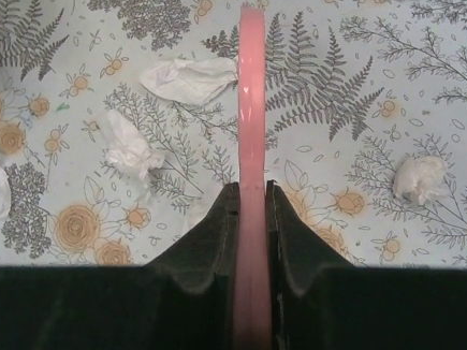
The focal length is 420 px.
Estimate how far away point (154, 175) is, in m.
0.354
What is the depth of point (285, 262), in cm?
8.0
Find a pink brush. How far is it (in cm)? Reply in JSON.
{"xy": [252, 327], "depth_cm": 10.3}
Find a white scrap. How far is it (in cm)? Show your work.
Location: (420, 178)
Opposite edges: (394, 182), (444, 179)
Size in the image = √((444 - 394)² + (182 - 179)²) = 50 px
Real size ≈ 3.6 cm
Distance from the camera = focal length · real size / size in the image = 420 · 3.6 / 50 = 30.2 cm
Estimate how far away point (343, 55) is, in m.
0.350
